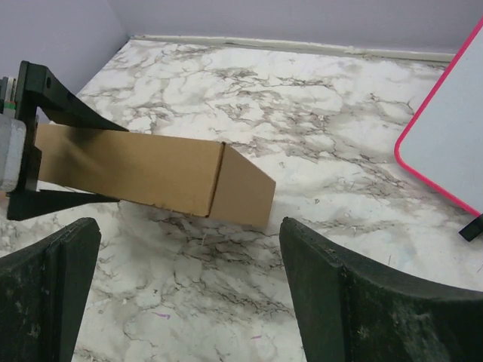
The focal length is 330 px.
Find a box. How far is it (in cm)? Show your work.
Location: (183, 175)
Endpoints: (147, 204), (160, 136)
Size in the image = sqrt((160 - 147)^2 + (204 - 136)^2) = 69 px
Actual size ≈ 5.8 cm
Depth = focal length * actual size / size in the image = 330 * 5.8 / 69 = 27.7 cm
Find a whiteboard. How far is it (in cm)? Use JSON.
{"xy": [456, 146], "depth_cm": 34.6}
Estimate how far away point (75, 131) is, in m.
0.320
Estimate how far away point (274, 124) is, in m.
0.531
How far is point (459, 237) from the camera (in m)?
0.347
